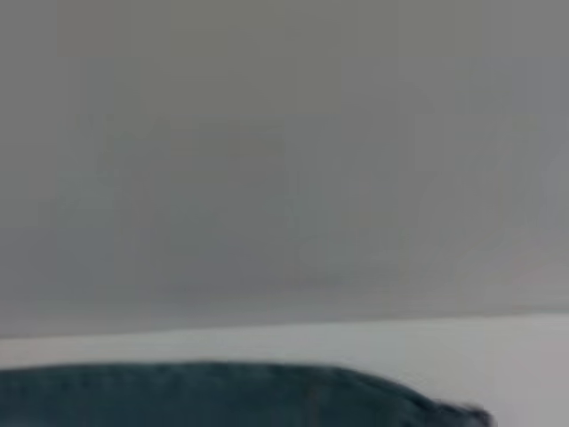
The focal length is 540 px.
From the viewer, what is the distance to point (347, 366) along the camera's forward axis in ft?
1.388

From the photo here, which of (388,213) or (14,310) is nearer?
(388,213)

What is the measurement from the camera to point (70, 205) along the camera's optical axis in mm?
413

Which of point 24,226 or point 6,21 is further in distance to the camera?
point 24,226

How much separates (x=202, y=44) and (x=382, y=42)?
0.328 feet

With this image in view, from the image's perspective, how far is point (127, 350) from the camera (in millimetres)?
496

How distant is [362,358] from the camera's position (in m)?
0.426

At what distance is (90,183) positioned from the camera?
39.4cm

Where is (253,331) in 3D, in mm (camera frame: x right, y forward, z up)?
(-32, 477, -103)

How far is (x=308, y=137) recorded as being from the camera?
1.085 feet

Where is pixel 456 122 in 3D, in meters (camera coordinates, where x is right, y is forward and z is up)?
(0.094, 0.305, 0.052)

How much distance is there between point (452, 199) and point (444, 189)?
0.011m

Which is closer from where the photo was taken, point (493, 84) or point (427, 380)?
point (493, 84)

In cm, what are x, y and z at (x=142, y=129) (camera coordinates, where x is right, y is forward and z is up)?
(-9.6, 35.3, 5.6)

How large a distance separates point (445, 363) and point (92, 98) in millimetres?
309

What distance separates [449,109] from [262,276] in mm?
201

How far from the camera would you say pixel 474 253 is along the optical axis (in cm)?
38.1

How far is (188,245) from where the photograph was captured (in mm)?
416

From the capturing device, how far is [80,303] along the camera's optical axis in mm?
493

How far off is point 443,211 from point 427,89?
3.63 inches

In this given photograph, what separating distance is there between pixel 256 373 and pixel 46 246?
0.203 m
